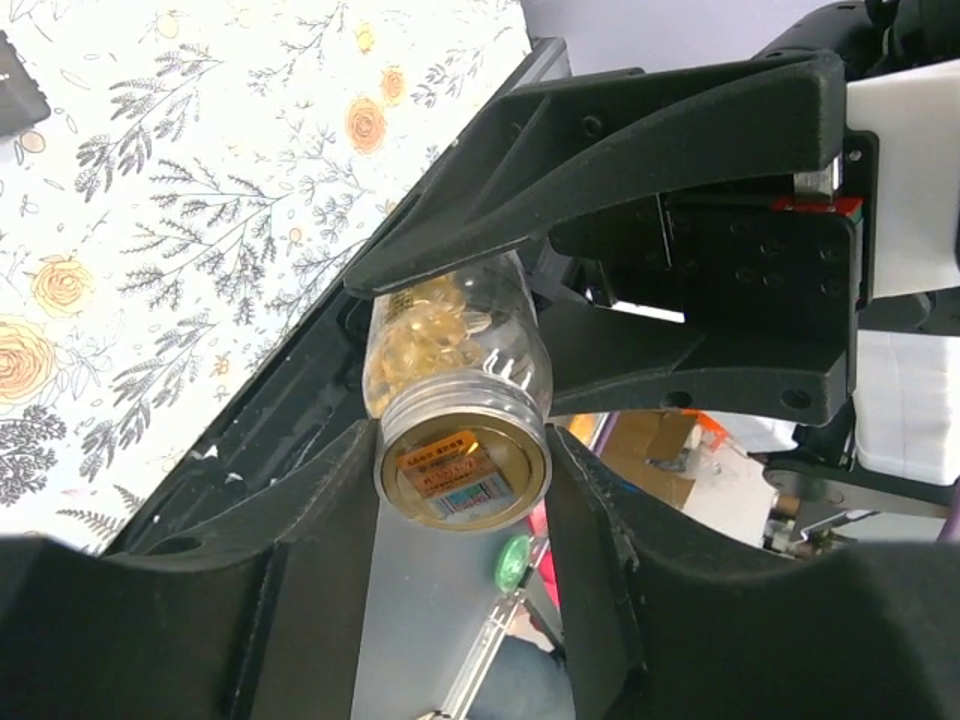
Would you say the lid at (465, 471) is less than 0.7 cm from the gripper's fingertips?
no
